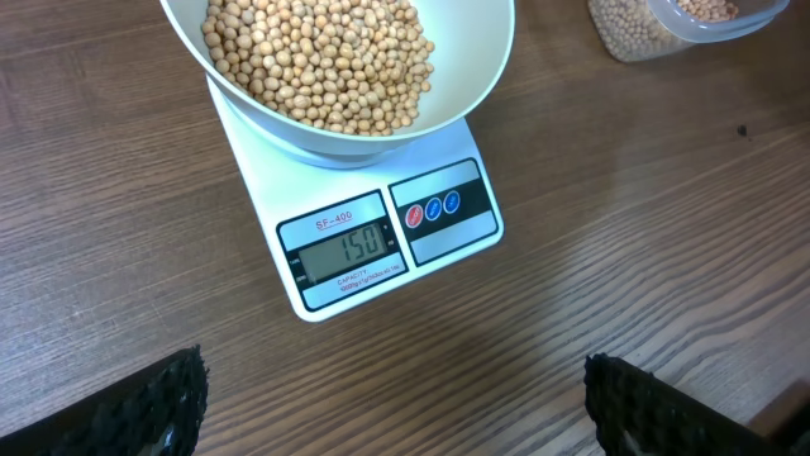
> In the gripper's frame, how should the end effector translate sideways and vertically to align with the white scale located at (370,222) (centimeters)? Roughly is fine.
Go 2 centimeters left and 4 centimeters down.
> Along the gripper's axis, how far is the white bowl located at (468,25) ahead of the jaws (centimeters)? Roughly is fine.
Still 20 centimeters.
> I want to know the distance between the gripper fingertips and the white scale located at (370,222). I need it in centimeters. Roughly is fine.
It measures 17 centimeters.
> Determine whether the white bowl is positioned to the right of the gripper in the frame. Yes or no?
yes
